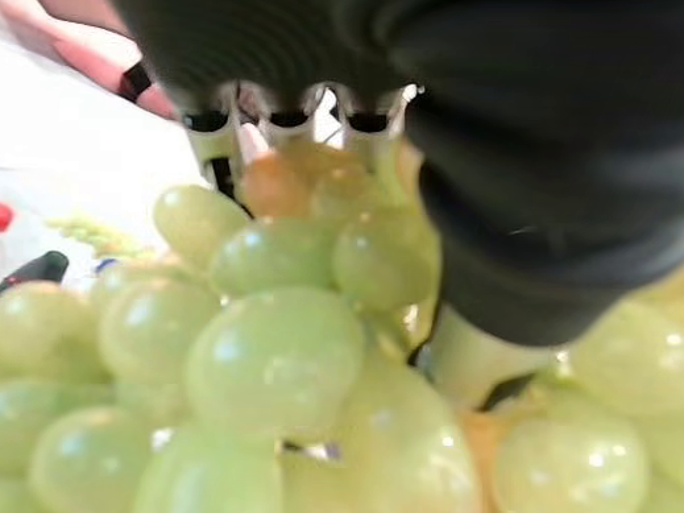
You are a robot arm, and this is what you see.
Camera distance of the point at [49, 508], in millimetres? Just the number.
Answer:
72
Camera distance of the point at [355, 191], in millimetres? Just the number.
Answer:
117
Camera distance of the point at [401, 401], in millimetres? Just the number.
Answer:
76
Camera distance of the point at [595, 177], in millimetres? Just the number.
Answer:
52
Camera distance of the point at [439, 445], in millimetres? Just the number.
Answer:
72
Camera distance of the point at [207, 132], in millimetres? Just the number.
Answer:
123
Please report the distance between the lens and the point at [8, 414]. Report lengths in millimetres. Just the number.
Answer:
78
How far is it from the point at [8, 414] over to the point at [207, 132], in millimetres? Just the number.
Answer:
86
